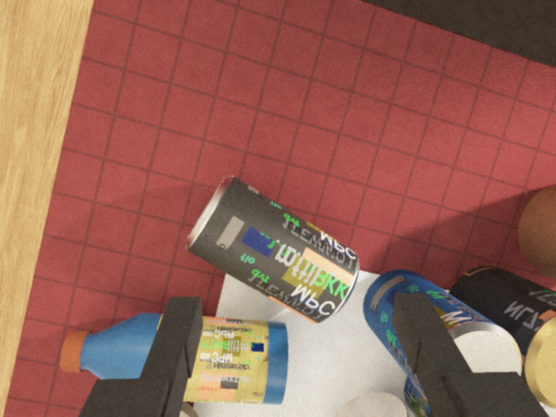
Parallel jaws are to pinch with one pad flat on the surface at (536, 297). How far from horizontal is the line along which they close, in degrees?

0 deg

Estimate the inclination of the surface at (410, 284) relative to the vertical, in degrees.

0 deg

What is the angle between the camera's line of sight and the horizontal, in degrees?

80 deg

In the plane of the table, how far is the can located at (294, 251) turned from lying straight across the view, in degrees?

33 deg

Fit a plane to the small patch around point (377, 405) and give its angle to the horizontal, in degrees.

90 deg

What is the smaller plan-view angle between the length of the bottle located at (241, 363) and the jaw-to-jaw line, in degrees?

7 deg

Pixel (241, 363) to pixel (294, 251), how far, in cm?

9.2 cm

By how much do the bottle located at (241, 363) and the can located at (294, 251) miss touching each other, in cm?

1.4 cm

